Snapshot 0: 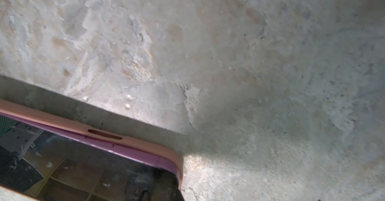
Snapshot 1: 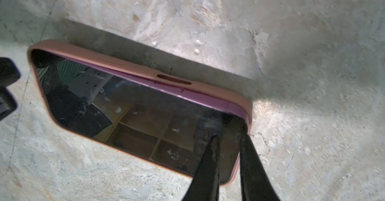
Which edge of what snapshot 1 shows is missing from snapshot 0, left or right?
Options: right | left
left
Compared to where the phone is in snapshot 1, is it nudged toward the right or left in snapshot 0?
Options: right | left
left
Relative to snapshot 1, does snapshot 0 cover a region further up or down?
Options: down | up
up
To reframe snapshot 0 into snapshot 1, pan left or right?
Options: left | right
left
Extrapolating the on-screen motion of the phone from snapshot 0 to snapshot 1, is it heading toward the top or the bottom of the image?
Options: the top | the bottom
the top
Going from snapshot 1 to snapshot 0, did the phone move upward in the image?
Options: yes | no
no
